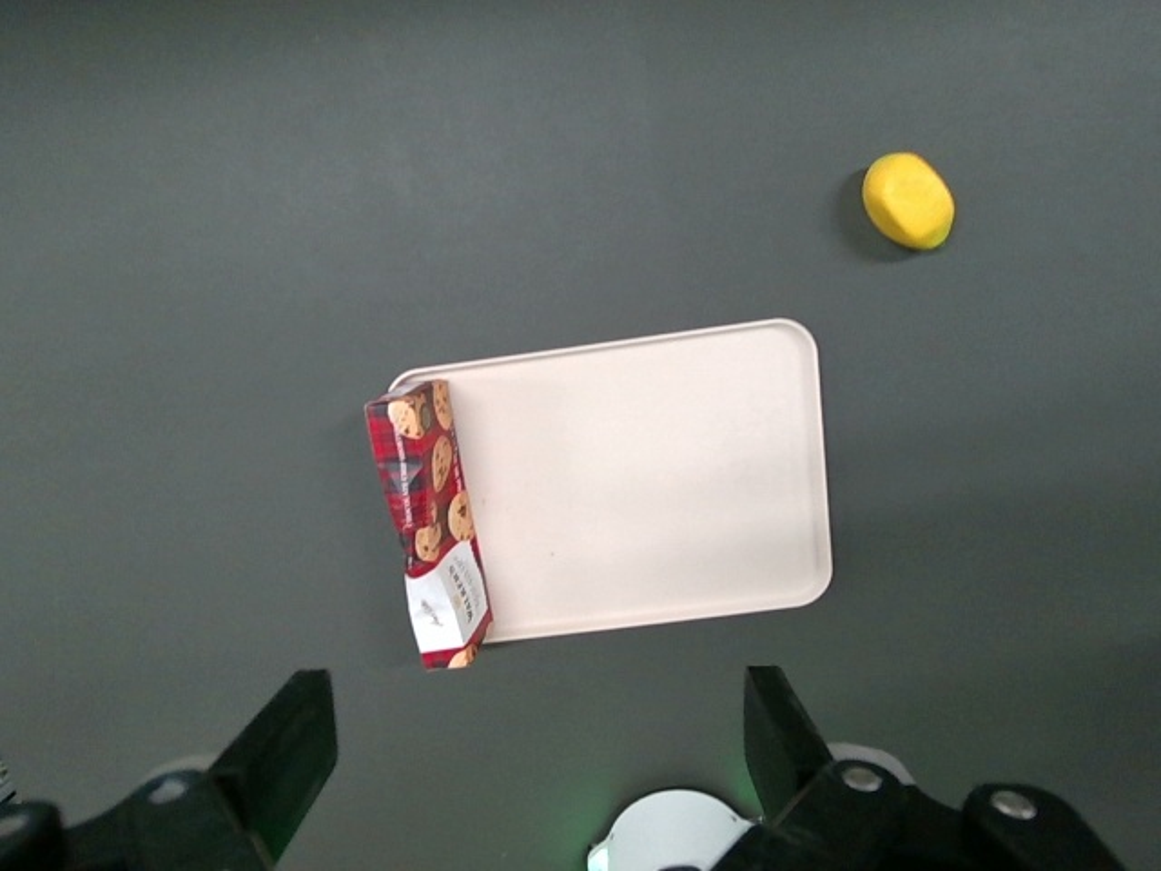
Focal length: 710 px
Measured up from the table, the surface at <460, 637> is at 0.08 metres.
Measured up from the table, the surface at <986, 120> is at 0.00 metres.
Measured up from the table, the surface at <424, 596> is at 0.08 metres.
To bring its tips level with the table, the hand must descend 0.46 metres.
